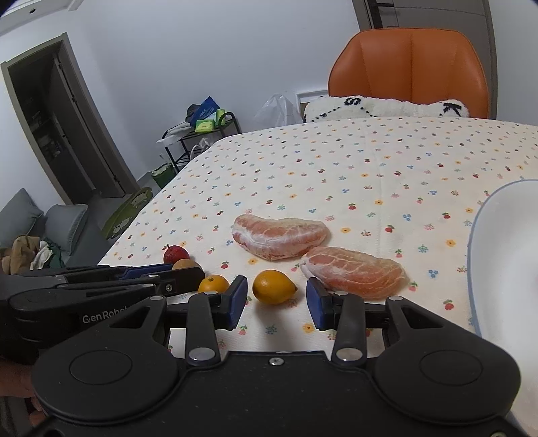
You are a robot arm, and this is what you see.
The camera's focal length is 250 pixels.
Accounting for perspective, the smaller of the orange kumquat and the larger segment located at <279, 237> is the orange kumquat.
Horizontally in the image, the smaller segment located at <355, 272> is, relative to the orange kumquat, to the right.
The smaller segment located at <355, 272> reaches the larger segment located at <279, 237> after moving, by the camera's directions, 2 inches to the left, 1 inch up and 2 inches forward.
